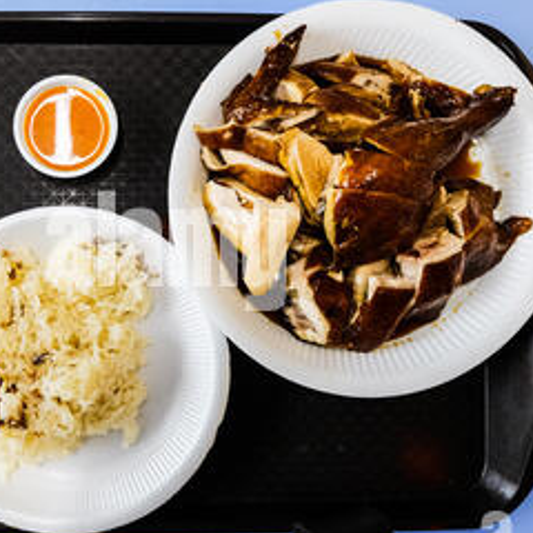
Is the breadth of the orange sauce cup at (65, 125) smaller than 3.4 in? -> yes
